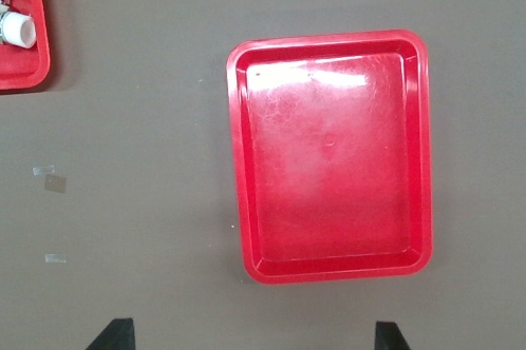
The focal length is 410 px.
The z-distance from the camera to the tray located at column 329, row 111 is 22.4 in.
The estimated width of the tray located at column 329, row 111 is 10.4 in.
